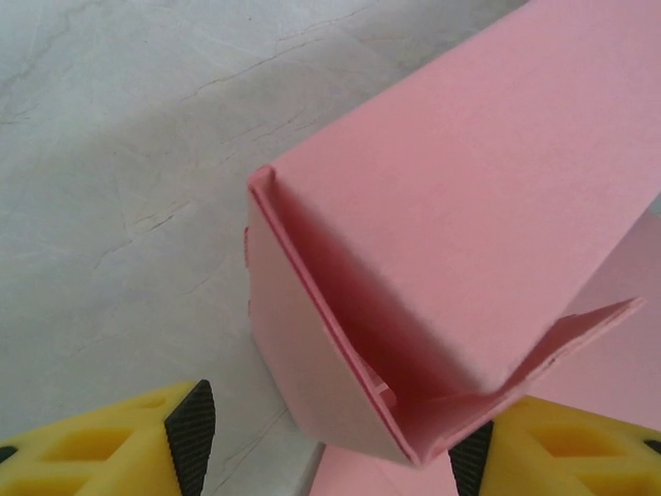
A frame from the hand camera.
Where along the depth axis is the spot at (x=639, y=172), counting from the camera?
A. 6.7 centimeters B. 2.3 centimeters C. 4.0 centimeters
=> A.
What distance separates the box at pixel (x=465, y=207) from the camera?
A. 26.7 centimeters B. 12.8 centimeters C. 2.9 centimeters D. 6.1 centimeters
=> D.
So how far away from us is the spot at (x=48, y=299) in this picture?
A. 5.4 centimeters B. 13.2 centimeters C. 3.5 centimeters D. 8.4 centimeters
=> B.
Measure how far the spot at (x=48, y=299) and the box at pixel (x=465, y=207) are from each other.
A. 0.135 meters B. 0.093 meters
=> A.
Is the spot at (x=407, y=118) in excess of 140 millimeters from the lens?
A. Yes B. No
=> B.
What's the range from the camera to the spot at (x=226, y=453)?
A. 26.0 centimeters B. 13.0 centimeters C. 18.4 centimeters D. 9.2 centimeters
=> B.
